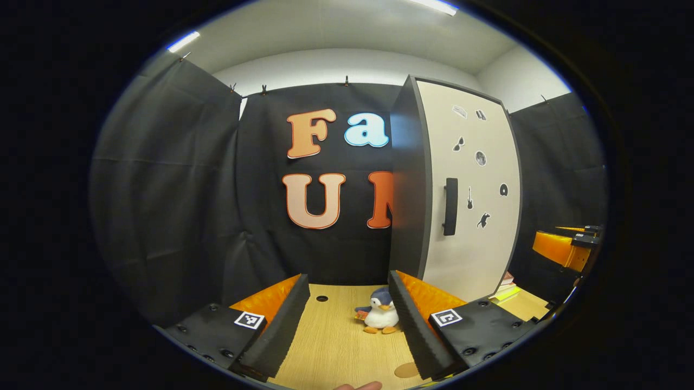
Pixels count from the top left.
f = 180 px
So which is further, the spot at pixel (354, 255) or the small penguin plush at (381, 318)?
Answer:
The spot at pixel (354, 255)
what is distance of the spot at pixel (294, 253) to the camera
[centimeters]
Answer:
Roughly 88.6 cm
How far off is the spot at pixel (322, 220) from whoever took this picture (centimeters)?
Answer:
Roughly 86.7 cm
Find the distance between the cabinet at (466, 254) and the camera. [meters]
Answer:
Roughly 0.377 m
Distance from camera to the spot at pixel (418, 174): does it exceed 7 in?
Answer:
Yes
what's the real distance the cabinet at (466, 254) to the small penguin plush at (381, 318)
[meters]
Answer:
Roughly 0.361 m
